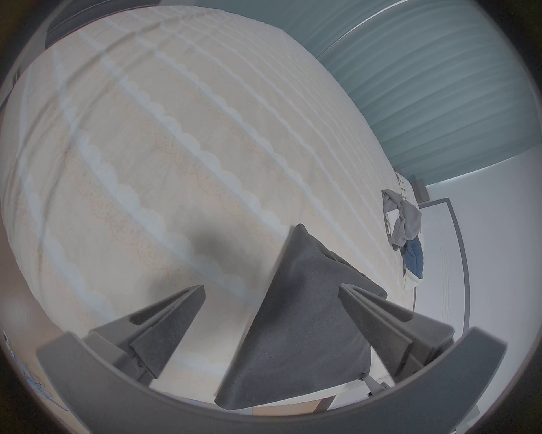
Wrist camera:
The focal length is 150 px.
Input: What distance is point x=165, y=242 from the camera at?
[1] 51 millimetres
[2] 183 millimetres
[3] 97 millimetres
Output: [3] 97 millimetres
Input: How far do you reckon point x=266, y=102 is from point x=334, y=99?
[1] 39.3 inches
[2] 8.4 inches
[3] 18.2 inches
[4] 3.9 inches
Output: [3] 18.2 inches
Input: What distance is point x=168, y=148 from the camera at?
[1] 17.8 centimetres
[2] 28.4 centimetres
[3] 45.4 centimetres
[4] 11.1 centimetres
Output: [4] 11.1 centimetres
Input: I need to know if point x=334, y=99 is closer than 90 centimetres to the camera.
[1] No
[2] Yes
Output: [2] Yes
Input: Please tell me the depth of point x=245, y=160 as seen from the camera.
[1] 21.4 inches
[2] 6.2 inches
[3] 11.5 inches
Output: [2] 6.2 inches
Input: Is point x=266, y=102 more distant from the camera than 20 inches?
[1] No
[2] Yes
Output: [1] No
